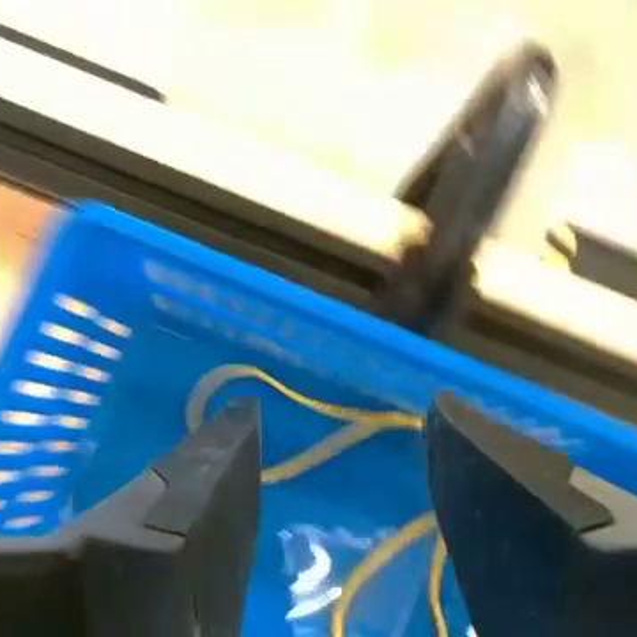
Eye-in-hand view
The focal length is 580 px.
camera-to-blue basket at pixel <145, 310> distance - 16.7 centimetres
sideways alignment to the blue basket at pixel <145, 310> - 5.4 centimetres left
